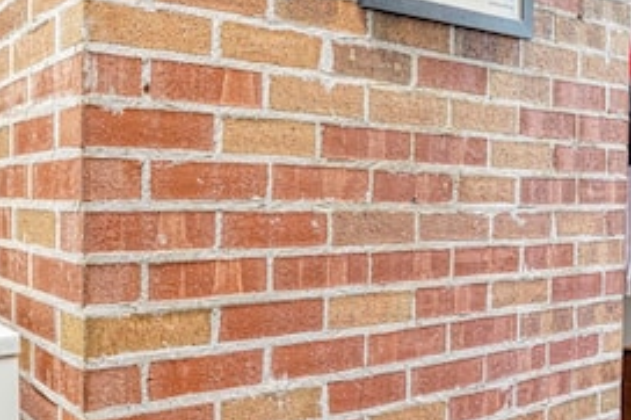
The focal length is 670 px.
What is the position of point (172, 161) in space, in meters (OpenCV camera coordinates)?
(-0.22, -0.07, 0.99)

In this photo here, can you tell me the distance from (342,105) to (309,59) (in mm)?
107

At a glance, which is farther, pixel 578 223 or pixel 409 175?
pixel 578 223

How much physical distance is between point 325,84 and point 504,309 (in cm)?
68

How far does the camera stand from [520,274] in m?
1.57

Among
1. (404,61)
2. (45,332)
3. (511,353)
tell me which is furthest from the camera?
(511,353)

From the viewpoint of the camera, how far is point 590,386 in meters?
1.77

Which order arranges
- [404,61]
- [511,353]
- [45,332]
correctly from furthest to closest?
[511,353] > [404,61] > [45,332]

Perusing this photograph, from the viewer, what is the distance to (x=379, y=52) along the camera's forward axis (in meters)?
1.27

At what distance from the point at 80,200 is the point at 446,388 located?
2.81ft

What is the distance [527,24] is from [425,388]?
31.6 inches

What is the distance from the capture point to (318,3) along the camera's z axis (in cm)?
117

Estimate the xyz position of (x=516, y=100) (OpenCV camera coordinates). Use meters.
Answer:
(0.42, -0.24, 1.55)

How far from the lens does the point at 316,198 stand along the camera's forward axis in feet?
3.86

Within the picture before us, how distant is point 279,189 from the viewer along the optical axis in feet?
3.67

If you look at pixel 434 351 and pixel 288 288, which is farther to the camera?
pixel 434 351

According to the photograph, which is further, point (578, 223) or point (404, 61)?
point (578, 223)

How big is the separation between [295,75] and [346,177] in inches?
8.2

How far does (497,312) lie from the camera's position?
152 cm

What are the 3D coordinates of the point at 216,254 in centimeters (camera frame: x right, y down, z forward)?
(-16, 7, 104)

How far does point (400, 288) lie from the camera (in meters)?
1.32

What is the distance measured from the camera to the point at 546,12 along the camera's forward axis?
1625mm

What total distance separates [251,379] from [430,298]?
442 millimetres
